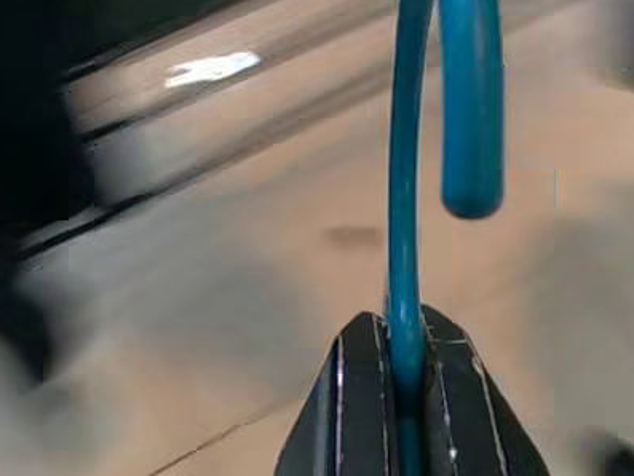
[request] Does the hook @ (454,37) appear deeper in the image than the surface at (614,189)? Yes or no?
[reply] No.
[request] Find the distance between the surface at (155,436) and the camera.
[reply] Somewhere near 79.7 centimetres.
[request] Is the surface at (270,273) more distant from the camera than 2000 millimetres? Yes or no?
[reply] No.
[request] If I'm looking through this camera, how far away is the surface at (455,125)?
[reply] About 6.7 centimetres.
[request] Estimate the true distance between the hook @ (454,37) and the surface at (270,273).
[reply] Estimated: 77.4 centimetres.
